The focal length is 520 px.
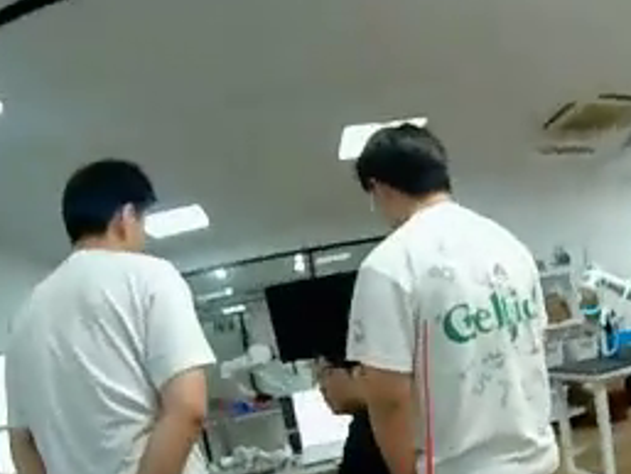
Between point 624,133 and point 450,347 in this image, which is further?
point 624,133

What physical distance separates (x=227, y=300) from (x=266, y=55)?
3.776 m

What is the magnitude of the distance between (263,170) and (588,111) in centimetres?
249.7

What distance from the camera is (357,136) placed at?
12.171 ft

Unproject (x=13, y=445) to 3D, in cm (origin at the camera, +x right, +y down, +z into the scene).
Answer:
(-64.7, 36.5, 87.7)

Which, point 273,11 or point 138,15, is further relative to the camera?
point 273,11

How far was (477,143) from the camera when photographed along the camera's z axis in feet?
13.197

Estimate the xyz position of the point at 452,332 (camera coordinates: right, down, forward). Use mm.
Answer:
(269, 185, 976)

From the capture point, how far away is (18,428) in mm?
882

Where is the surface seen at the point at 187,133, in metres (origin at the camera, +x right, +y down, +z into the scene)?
(-0.831, -0.685, 3.244)

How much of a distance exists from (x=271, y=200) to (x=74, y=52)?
112.00 inches

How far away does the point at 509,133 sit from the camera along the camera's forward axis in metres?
3.858

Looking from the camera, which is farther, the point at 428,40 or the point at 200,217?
the point at 200,217

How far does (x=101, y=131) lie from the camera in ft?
9.552

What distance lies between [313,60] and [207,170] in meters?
1.521

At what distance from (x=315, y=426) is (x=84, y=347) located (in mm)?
1370

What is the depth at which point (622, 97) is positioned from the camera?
3.172 m

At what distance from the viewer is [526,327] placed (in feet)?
3.413

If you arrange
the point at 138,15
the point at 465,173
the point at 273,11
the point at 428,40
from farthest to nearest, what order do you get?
the point at 465,173 > the point at 428,40 > the point at 273,11 > the point at 138,15

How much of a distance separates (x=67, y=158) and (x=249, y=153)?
51.03 inches

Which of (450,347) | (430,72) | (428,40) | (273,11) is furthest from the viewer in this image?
(430,72)

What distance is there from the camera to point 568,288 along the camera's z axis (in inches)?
169.66

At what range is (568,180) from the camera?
180.81 inches
